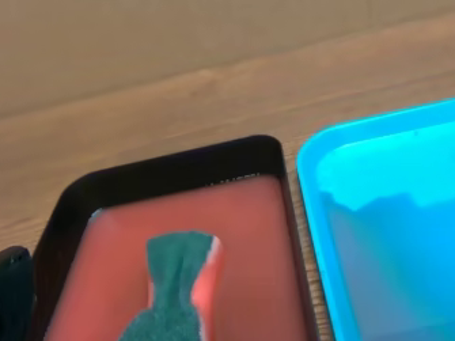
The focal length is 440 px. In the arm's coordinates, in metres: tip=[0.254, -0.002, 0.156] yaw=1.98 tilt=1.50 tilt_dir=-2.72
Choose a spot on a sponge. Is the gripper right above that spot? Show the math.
Sponge: at (169, 332)
Where the gripper would land: below the picture
Gap right in the picture ≈ -0.072 m
Gap up in the picture ≈ 0.079 m
Picture right, in the arm's axes = (cos(yaw), sin(yaw)) = (cos(1.98), sin(1.98)) = (-0.398, 0.917)
Picture up, in the arm's axes = (-sin(yaw), cos(yaw)) = (-0.917, -0.398)
Move = gap right * picture right + gap up * picture up = -0.072 * (-0.398, 0.917) + 0.079 * (-0.917, -0.398) = (-0.044, -0.097) m
New position = tip + move = (0.254, -0.002) + (-0.044, -0.097) = (0.210, -0.099) m
Distance to move = sqrt((-0.044)^2 + (-0.097)^2) = 0.107 m
Lined up (within 0.02 m)? 0.107 >= 0.02, so no
